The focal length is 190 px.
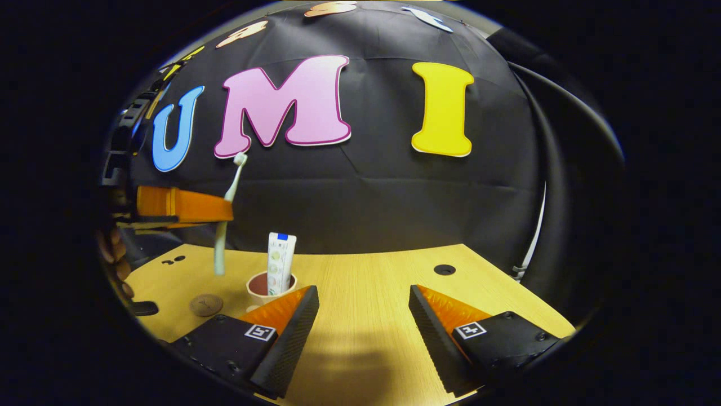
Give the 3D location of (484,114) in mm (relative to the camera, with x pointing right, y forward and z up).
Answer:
(328, 337, 282)

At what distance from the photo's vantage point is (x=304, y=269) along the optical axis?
406 millimetres

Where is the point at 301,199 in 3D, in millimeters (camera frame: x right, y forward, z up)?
(-147, 426, 21)

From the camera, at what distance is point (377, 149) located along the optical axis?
1.270 feet

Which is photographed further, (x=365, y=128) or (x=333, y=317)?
(x=365, y=128)

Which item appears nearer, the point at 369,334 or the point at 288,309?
the point at 288,309

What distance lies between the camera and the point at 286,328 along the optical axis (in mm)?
74

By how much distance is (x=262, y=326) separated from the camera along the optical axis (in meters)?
0.066

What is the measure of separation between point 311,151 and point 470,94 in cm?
44.5

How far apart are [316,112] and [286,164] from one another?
0.154 metres

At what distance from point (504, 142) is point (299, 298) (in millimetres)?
586

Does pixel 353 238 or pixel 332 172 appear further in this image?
pixel 353 238

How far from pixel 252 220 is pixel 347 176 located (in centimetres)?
30.7

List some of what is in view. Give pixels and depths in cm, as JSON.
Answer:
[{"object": "table", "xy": [366, 292], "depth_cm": 31.1}, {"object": "cup", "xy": [263, 287], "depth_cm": 22.1}]

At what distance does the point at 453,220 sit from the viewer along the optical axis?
455 mm

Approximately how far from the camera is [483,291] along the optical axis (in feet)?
0.825

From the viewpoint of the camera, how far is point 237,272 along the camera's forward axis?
361mm

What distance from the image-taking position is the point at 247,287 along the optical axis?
192 mm
